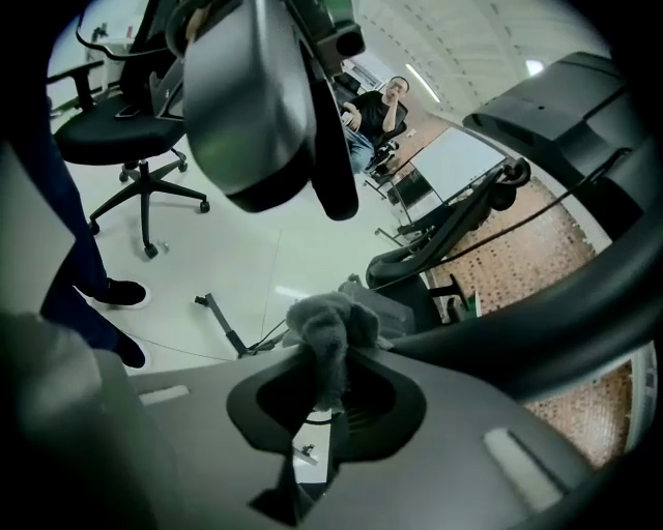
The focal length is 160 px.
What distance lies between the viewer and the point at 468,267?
193.9 cm

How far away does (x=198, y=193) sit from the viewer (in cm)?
65.2

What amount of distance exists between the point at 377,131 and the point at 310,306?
170.0cm

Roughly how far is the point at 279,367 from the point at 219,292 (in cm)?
74.9

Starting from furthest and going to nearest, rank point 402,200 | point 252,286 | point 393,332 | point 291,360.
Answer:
point 402,200
point 252,286
point 393,332
point 291,360

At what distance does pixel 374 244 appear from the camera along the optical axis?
1.731m

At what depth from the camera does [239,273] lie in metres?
0.732

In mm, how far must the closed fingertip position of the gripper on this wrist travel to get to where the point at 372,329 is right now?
37

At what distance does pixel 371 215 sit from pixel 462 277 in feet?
5.556

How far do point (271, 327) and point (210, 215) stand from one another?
0.716m

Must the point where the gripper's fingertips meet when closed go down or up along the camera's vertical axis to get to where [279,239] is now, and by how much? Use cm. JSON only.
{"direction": "up", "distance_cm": 21.9}

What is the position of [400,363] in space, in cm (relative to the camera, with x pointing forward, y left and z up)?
(6.8, -3.5, -5.0)

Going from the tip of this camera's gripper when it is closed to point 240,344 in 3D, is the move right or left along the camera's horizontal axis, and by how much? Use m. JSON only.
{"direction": "left", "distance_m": 0.323}

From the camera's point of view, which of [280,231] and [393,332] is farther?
[280,231]

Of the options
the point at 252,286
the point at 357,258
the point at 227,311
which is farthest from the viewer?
the point at 357,258

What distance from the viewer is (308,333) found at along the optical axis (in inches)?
3.81

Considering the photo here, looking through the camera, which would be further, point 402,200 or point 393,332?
point 402,200

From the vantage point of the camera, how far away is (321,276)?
1069mm

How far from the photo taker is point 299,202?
4.331 feet

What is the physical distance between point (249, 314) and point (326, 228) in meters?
0.956

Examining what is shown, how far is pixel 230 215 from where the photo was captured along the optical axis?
83.6cm

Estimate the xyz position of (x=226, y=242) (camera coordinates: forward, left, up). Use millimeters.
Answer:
(754, 571, 120)

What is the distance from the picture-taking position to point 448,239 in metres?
0.454

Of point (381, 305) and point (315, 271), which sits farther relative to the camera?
point (315, 271)

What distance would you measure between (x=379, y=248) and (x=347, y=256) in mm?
594

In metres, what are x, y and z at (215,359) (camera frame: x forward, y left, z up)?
(0.489, 0.466, -0.383)

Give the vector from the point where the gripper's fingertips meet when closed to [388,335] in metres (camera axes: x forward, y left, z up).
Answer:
(0.155, -0.111, -0.076)
